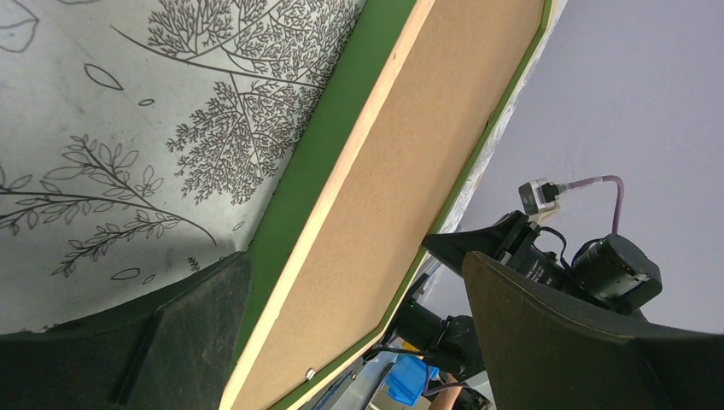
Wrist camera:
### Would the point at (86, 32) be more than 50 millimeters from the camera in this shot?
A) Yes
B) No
A)

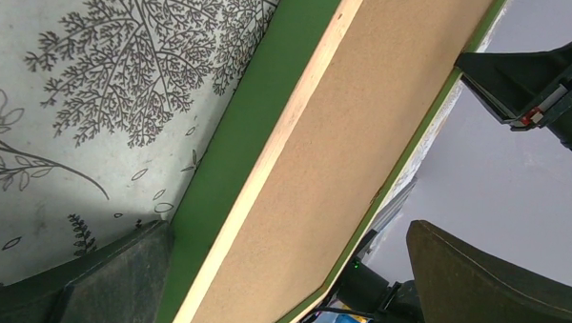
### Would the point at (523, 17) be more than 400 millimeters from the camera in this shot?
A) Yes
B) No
A)

